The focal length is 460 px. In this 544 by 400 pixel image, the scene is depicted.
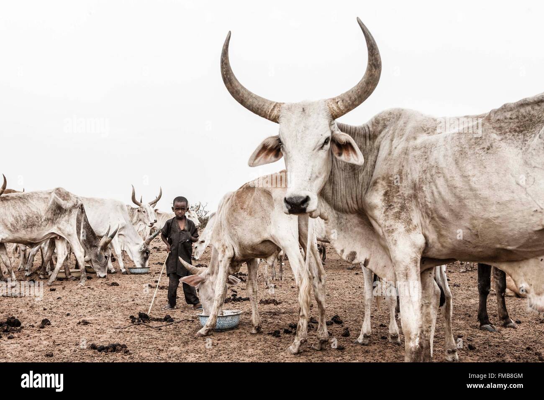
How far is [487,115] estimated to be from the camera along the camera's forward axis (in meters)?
3.65

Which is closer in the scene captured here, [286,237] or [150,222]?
[286,237]

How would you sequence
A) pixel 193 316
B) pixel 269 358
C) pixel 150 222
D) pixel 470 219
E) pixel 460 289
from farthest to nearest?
pixel 150 222 > pixel 460 289 > pixel 193 316 > pixel 269 358 > pixel 470 219

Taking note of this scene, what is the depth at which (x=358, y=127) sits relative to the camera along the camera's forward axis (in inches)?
176

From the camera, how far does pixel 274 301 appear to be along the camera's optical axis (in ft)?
30.0

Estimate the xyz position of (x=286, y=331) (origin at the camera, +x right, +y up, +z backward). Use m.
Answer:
(0.21, -1.95, -6.80)

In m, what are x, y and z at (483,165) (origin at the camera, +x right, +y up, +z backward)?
(1.60, 0.26, -3.46)

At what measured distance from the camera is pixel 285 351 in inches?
226

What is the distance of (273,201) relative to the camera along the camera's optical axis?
6.22 m

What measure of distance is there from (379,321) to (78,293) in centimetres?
690

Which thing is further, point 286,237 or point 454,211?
point 286,237

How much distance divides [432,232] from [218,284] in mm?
3745

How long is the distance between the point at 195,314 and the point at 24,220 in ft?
21.5

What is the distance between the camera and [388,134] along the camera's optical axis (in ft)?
14.0

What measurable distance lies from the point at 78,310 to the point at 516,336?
7.32m

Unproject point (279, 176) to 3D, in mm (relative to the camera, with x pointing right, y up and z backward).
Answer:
(103, 331, -6398)

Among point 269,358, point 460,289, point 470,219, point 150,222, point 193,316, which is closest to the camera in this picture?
point 470,219

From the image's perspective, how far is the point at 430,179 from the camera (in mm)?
3662

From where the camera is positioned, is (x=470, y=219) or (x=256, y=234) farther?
(x=256, y=234)

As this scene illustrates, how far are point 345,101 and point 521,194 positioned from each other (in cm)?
155

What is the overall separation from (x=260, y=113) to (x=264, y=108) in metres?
0.05

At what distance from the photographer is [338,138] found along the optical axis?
12.8ft

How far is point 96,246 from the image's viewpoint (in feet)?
43.6
